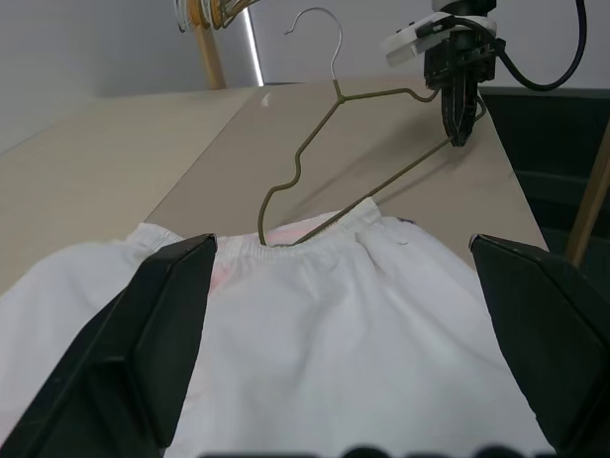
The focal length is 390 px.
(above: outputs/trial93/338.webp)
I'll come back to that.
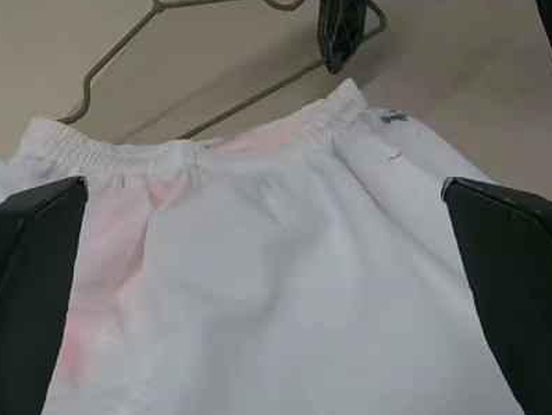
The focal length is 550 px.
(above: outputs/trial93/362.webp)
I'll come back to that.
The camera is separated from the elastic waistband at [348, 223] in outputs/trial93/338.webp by 38 cm.
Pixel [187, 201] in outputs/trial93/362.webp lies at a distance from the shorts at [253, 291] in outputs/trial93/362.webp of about 9 cm.
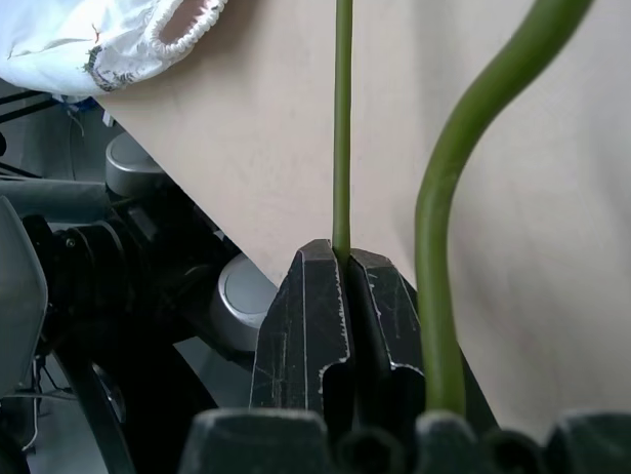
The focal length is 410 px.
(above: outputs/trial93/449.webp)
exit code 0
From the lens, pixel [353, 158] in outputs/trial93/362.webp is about 37 cm away.
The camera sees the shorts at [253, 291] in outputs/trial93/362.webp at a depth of 30 cm.
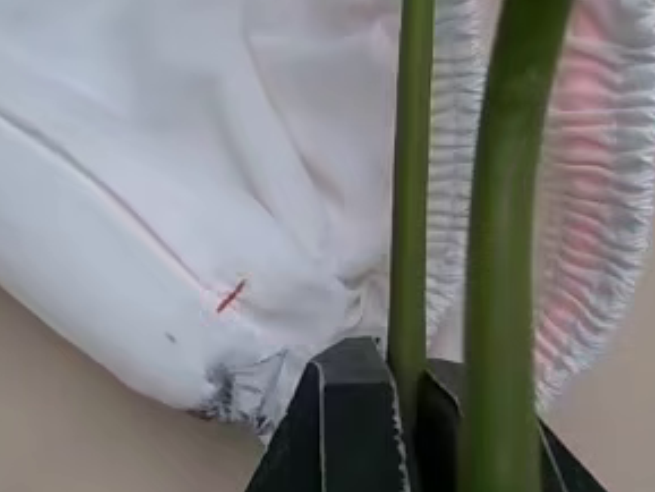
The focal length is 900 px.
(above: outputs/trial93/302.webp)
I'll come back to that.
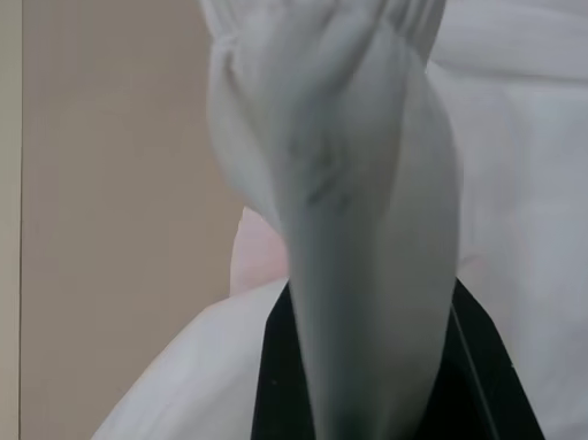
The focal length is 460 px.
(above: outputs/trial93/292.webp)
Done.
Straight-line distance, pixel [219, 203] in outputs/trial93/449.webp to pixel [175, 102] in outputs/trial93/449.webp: 6 cm.
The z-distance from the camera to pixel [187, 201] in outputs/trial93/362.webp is 36 cm.
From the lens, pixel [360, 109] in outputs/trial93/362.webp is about 42 cm away.
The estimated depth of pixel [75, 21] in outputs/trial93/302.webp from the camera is 22 cm.
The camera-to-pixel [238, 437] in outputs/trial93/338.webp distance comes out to 23 cm.
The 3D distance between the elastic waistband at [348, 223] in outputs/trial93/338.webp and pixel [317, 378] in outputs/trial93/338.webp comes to 17 cm.
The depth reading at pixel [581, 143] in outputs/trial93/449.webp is 12 cm.
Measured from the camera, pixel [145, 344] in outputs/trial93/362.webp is 28 cm away.
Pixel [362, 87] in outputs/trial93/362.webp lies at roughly 45 cm from the camera.
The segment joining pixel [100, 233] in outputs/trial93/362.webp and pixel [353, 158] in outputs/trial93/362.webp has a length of 17 cm.
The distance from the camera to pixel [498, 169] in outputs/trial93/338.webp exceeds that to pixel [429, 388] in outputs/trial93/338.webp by 19 cm.
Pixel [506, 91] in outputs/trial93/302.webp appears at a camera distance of 7 cm.
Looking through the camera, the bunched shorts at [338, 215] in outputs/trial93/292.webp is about 7 cm away.
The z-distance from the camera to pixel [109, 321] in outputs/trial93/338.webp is 6 cm.
